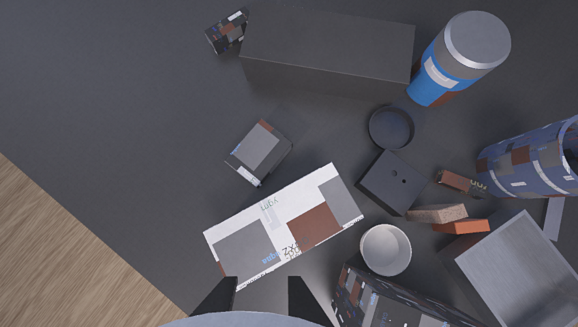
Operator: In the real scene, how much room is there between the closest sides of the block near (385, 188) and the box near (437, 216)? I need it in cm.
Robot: Roughly 0.6 cm.
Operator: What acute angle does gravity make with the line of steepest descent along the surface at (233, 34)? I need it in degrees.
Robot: Roughly 0 degrees.
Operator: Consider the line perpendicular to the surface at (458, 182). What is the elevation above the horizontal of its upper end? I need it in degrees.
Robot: Roughly 90 degrees.
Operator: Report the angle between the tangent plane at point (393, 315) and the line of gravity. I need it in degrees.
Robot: Roughly 90 degrees.
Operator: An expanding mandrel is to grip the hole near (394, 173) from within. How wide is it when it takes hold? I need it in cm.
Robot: Roughly 0.8 cm.
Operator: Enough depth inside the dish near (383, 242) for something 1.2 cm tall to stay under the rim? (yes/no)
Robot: Yes.
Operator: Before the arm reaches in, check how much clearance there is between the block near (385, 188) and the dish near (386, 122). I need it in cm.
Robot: Roughly 0.5 cm.
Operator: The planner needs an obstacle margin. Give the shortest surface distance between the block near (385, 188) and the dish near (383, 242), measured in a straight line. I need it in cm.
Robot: Roughly 1.5 cm.
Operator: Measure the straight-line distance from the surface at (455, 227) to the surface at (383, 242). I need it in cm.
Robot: Roughly 8.7 cm.
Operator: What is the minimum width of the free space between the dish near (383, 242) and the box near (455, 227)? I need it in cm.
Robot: Roughly 4.6 cm.
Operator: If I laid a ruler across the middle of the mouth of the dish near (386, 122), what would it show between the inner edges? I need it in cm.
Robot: Roughly 6.3 cm.
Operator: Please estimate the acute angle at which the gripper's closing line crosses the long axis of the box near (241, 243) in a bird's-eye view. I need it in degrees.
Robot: Roughly 28 degrees.
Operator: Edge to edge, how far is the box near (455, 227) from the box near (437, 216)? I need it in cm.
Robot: Roughly 0.9 cm.
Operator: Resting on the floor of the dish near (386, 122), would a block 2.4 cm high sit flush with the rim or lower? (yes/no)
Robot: No.
